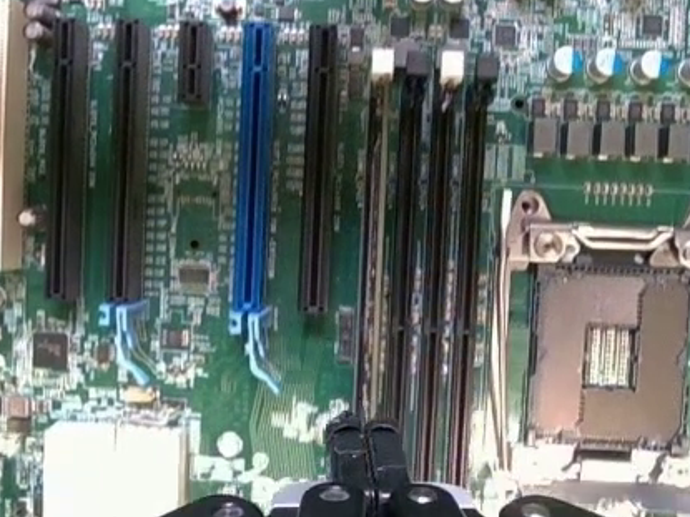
- What is the direct line distance between the socket at pixel (612, 334) and the ram at pixel (374, 253)? A rough figure will do.
- approx 8 cm
- camera to the socket at pixel (612, 334) distance pls
A rough figure will do.
- That's 21 cm.
- Could you estimate how far the ram at pixel (374, 253) is from the camera? A rough figure will do.
- The ram at pixel (374, 253) sits about 21 cm away.
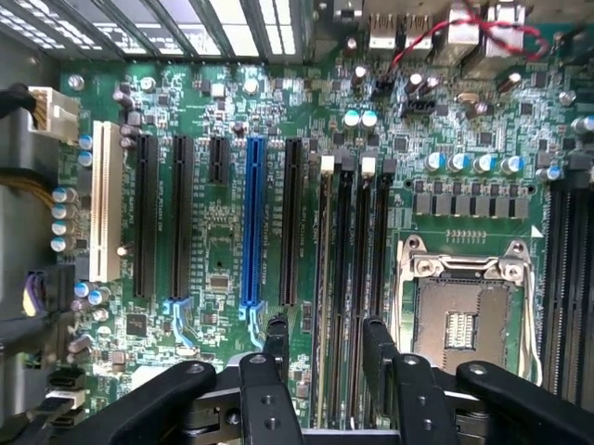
- What is the direct line distance between the spot at pixel (329, 108) and the open processor socket at pixel (464, 320)? A rough figure will do.
- approx 14 cm
- camera to the spot at pixel (28, 382) distance pls
A rough figure will do.
- That's 20 cm.
- Could you estimate how far the open processor socket at pixel (464, 320) is from the camera? A rough figure will do.
- The open processor socket at pixel (464, 320) sits about 20 cm away.
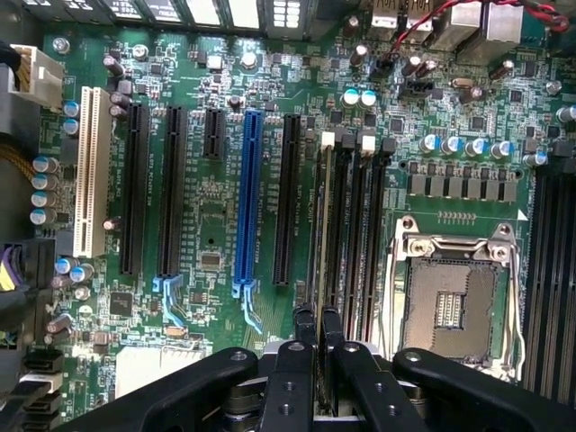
- What is the direct line distance between the ram at pixel (319, 236) and the empty processor socket at pixel (450, 306)? A rough figure will do.
- approx 8 cm
- camera to the empty processor socket at pixel (450, 306) distance pls
A rough figure will do.
- That's 20 cm.
- Could you estimate how far the spot at pixel (33, 214) is from the camera? A rough figure will do.
- The spot at pixel (33, 214) sits about 18 cm away.
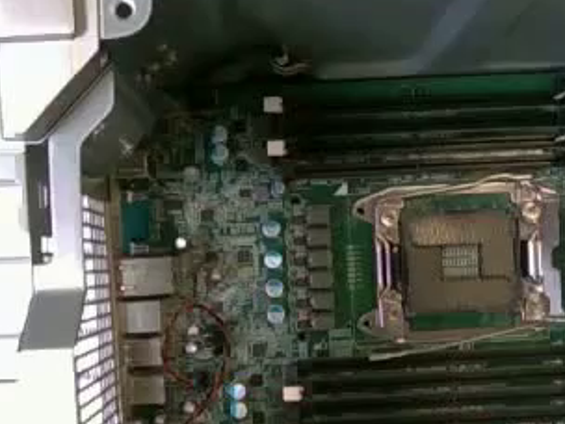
- What is the direct line distance between the spot at pixel (307, 36) and the spot at pixel (119, 253)? A rough figure will do.
- approx 13 cm
- camera to the square metal-framed processor socket at pixel (459, 261) distance pls
A rough figure will do.
- That's 36 cm.
- Could you estimate how far the spot at pixel (238, 371) is from the camera? A rough figure will do.
- The spot at pixel (238, 371) sits about 35 cm away.
